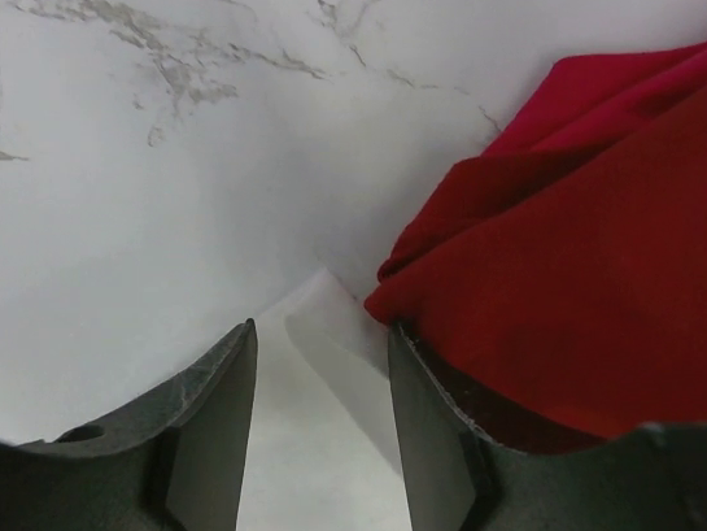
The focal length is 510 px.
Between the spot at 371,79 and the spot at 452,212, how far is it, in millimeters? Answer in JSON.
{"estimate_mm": 53}
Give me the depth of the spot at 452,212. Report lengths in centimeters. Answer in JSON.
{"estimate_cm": 15}
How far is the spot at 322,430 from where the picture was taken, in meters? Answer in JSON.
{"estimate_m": 0.17}
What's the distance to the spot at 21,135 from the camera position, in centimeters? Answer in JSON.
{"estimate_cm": 16}
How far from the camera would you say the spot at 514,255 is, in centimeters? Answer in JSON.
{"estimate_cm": 13}
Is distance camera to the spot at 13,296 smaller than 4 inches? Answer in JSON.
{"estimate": false}
